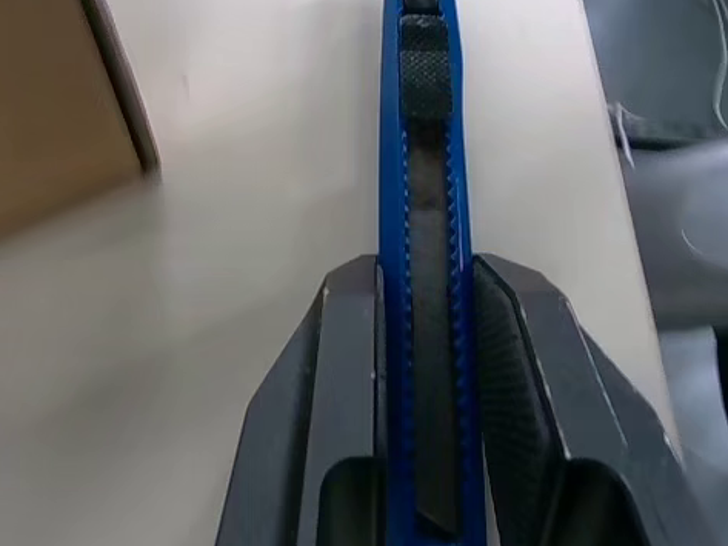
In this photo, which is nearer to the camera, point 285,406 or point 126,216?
point 285,406

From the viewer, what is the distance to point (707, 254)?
0.264 m

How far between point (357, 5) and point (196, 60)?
0.123 ft

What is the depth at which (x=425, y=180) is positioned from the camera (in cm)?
10.4

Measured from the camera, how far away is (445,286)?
0.307 feet

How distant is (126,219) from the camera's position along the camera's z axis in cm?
10.8

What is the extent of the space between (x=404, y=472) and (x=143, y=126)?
70mm

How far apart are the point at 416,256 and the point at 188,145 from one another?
0.165 ft

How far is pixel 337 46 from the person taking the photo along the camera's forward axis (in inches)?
4.98

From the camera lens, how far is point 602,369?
69 mm

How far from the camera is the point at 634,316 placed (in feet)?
0.359

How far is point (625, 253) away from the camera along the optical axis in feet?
0.376

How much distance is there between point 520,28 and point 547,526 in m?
0.112

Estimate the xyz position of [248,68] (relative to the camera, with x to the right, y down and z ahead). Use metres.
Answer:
(-0.024, -0.042, 0.123)

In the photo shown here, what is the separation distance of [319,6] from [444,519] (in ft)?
0.346

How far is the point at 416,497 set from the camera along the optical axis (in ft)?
0.269

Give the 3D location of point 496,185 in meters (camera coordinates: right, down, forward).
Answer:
(0.026, -0.017, 0.118)

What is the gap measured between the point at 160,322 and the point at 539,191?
74 millimetres

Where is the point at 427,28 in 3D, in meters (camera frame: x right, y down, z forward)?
(0.013, -0.050, 0.120)

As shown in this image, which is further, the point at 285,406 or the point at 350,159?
the point at 350,159
